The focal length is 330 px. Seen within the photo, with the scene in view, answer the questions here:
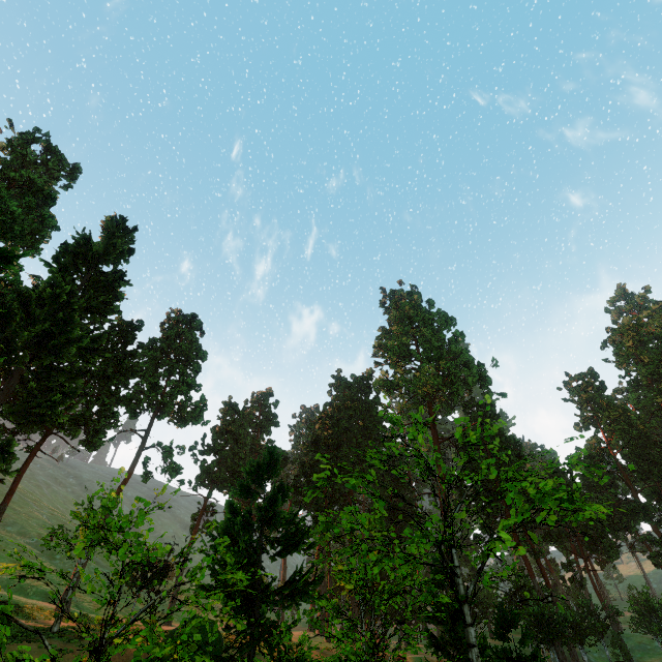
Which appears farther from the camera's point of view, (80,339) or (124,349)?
(124,349)

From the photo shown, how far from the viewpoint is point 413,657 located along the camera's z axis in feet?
106

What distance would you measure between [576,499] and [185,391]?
33.7 metres

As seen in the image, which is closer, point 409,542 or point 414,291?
point 409,542

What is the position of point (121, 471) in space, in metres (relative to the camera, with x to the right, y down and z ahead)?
(-5.77, 3.86, 9.12)

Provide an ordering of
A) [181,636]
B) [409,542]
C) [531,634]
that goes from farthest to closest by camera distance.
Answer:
[531,634] > [409,542] > [181,636]

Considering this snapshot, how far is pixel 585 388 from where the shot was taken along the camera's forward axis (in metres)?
57.0

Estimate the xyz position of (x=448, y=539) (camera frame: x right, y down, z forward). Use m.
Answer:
(4.94, 8.76, 13.91)

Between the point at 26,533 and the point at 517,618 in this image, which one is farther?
the point at 26,533

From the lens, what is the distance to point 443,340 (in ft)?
177

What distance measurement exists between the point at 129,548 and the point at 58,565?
44.3m

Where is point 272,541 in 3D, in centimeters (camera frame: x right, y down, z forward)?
(-347, 1251, 1967)

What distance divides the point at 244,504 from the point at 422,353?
115ft

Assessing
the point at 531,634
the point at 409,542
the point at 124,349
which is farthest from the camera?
the point at 124,349

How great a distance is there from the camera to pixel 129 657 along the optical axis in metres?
18.2

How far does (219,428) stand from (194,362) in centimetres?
977

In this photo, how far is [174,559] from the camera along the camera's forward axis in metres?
8.36

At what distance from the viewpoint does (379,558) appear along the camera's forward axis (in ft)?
46.0

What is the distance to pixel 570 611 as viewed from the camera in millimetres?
34625

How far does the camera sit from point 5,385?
23.8m

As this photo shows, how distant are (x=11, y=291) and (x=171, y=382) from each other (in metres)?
16.8

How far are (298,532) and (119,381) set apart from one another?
22835 mm

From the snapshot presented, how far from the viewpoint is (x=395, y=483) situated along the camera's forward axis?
2047 inches
